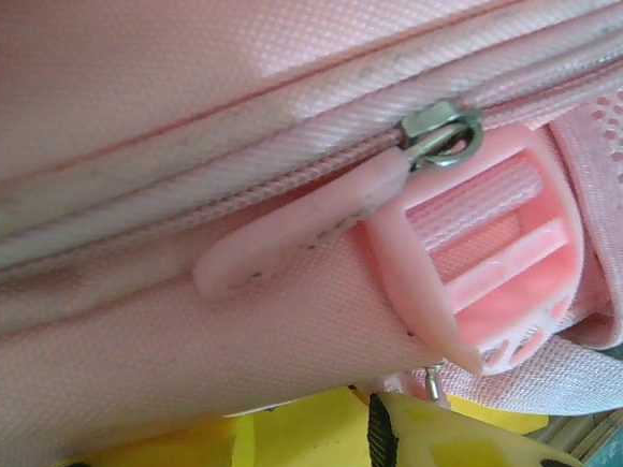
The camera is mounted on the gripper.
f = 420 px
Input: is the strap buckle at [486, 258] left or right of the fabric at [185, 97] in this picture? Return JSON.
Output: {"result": "right"}
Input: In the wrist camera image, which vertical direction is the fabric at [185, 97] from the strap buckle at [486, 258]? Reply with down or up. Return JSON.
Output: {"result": "up"}
